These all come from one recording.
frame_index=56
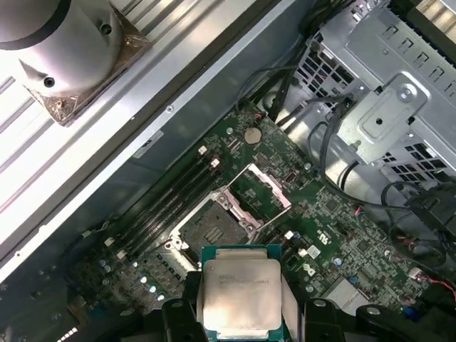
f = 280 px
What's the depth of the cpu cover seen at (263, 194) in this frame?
approximately 332 mm
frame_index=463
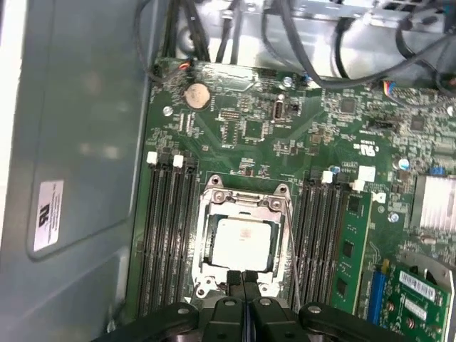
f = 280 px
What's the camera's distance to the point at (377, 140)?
approximately 229 mm
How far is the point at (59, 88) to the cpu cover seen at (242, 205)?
approximately 151 mm
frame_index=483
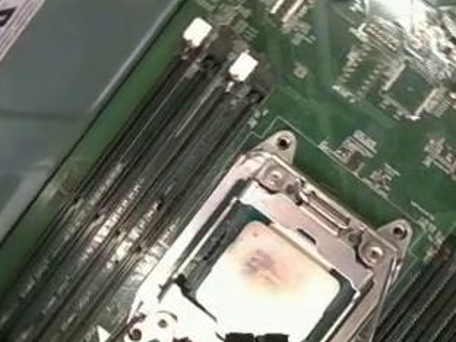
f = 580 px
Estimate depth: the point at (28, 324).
approximately 227 mm
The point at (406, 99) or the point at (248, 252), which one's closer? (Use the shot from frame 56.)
the point at (248, 252)
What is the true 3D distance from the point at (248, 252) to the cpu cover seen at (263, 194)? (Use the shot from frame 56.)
approximately 175 mm
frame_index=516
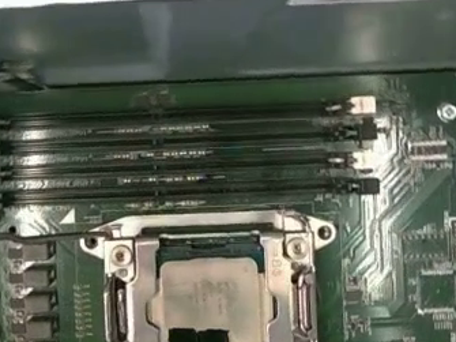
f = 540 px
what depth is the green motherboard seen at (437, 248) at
approximately 231 mm
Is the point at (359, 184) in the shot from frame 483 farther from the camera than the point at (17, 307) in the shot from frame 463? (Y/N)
Y
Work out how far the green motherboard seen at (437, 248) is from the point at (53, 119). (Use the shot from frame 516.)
approximately 164 mm
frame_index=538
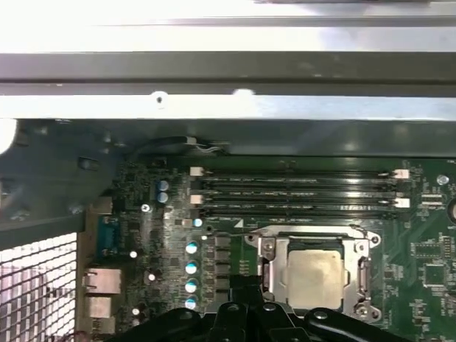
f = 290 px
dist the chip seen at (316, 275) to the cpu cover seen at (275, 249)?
approximately 35 mm
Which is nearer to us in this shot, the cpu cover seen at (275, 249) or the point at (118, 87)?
the point at (118, 87)
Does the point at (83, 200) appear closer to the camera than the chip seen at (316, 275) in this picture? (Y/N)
Y
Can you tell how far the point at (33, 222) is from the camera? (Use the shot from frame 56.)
approximately 183 mm
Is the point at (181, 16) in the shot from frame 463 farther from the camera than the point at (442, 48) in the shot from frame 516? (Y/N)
Y
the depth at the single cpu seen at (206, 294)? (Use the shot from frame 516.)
approximately 213 mm
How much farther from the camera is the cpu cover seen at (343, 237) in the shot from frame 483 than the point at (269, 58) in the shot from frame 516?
39 mm
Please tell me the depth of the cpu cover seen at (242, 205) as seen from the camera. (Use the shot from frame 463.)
approximately 227 mm
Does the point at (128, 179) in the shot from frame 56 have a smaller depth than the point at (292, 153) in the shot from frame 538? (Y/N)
N
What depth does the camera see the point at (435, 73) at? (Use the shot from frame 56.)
approximately 255 mm
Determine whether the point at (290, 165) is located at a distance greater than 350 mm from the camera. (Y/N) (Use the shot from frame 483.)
N
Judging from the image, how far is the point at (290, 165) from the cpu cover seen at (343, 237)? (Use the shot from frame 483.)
approximately 34 mm
